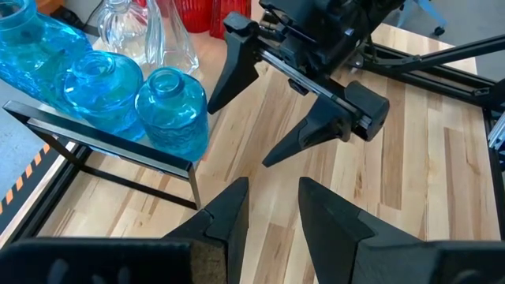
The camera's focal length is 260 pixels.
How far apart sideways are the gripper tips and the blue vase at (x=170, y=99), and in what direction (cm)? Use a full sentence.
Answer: Compared with the fingertips, the blue vase at (x=170, y=99) sits off to the side by 7.9 cm left.
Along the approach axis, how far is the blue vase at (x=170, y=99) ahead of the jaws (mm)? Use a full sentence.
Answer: The remaining forward travel before the fingers are even with the blue vase at (x=170, y=99) is 112 mm.
